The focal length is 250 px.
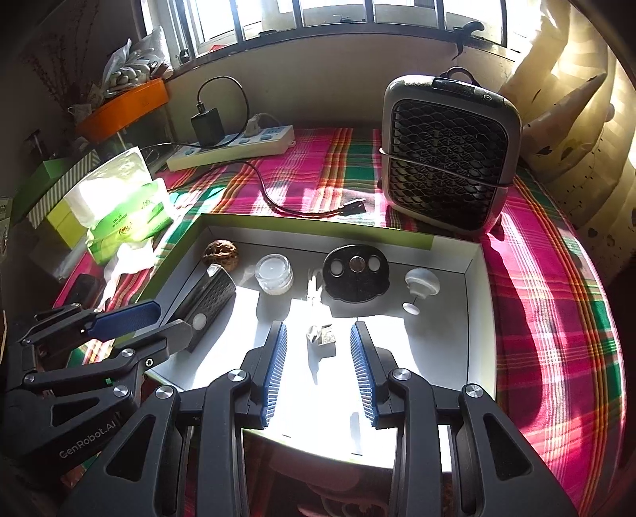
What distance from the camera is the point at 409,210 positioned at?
0.202 metres

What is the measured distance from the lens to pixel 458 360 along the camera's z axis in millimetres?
131

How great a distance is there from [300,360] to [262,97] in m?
0.526

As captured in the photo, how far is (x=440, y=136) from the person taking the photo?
5.66 inches

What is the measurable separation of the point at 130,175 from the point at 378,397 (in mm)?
351

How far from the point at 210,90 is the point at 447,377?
0.656 metres

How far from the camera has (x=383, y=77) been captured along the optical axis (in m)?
0.351

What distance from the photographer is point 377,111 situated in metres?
0.409

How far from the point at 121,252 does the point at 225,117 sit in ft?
1.396

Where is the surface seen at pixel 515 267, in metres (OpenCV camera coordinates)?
(0.182, 0.001, 0.168)

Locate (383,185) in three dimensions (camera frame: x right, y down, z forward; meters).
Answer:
(0.062, -0.075, 0.211)

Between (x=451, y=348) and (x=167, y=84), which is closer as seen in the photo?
(x=451, y=348)

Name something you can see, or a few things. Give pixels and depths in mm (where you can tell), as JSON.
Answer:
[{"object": "small clear jar", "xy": [274, 274]}, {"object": "grey desk fan", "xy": [449, 153], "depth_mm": 148}, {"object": "walnut", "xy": [221, 251], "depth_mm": 187}, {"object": "white knob", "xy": [421, 283], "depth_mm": 151}, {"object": "black oval disc", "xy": [355, 273], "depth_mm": 165}, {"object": "coiled white cable", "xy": [320, 318]}]

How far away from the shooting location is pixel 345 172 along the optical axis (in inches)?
11.44

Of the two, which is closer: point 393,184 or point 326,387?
point 326,387

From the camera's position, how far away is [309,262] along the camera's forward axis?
0.198 meters

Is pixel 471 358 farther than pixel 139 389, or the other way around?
pixel 471 358

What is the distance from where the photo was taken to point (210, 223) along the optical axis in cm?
21.4
